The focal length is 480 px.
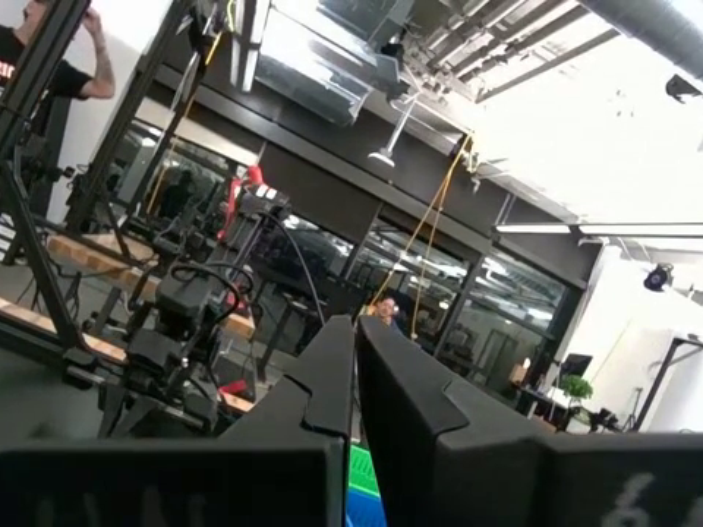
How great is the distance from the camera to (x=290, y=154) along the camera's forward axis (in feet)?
14.066

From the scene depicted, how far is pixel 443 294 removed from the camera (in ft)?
14.814

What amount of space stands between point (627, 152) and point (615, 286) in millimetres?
1507

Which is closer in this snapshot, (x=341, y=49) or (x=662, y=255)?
(x=341, y=49)

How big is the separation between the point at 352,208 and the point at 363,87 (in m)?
1.070

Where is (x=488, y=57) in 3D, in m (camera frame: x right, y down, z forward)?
(0.897, -1.358, 3.229)

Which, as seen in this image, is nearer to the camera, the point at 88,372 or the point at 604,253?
the point at 88,372

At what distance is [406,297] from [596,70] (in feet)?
7.517

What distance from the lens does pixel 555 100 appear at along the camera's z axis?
3366mm

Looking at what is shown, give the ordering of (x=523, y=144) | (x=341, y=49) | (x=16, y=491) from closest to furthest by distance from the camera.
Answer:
(x=16, y=491) < (x=341, y=49) < (x=523, y=144)

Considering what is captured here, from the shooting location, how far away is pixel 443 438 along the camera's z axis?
6.1cm

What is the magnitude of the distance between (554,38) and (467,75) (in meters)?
0.674

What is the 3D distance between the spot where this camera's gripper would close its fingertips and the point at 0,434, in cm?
51.3

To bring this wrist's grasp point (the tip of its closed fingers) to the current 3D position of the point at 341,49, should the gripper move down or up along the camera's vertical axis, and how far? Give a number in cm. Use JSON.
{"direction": "up", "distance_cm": 150.2}

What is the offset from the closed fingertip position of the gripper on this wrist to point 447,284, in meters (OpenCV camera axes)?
(0.873, 0.176, 4.420)

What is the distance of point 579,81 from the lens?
122.98 inches

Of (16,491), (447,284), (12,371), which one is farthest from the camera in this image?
(447,284)

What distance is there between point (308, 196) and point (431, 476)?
429.1 centimetres

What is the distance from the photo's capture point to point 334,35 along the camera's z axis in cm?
321.2

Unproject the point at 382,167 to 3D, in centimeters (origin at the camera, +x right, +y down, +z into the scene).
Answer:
(27.8, -87.4, 442.5)

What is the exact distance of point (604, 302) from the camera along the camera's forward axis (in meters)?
4.604

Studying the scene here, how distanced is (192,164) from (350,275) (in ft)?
5.424

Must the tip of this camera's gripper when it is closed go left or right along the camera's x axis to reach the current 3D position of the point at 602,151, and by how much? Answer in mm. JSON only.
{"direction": "right", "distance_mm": 1843}

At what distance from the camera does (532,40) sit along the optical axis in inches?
115.73

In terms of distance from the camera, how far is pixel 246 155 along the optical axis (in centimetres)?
421.3

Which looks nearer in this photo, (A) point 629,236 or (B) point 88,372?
(B) point 88,372

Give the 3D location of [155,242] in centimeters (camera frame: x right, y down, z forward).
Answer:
(-65.0, -7.1, 156.0)
